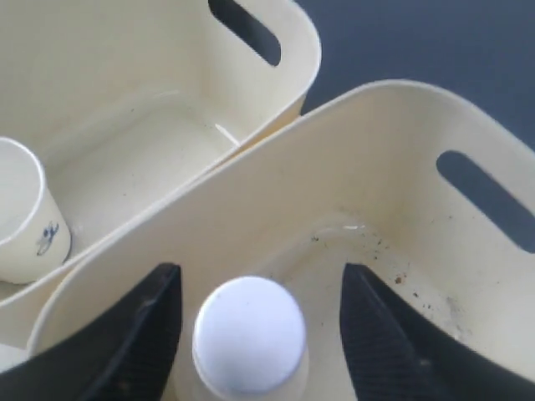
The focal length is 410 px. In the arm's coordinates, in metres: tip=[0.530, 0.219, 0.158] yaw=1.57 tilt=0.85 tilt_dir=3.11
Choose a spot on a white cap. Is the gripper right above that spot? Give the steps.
White cap: at (248, 334)
Where the gripper would land: (258, 313)
Offset right in the picture ≈ -0.004 m
Offset up in the picture ≈ -0.007 m
Picture right, in the arm's axes = (cos(yaw), sin(yaw)) = (cos(1.57), sin(1.57)) = (0.001, 1.000)
Picture up, in the arm's axes = (-sin(yaw), cos(yaw)) = (-1.000, 0.001)
Move = offset right × picture right + offset up × picture up = -0.004 × (0.001, 1.000) + (-0.007) × (-1.000, 0.001) = (0.007, -0.004) m
New position = tip + move = (0.530, 0.219) + (0.007, -0.004) = (0.537, 0.215) m
Distance to move = √(0.007² + (-0.004)²) = 0.008 m
Lined up (within 0.02 m)? 0.008 < 0.02, so yes
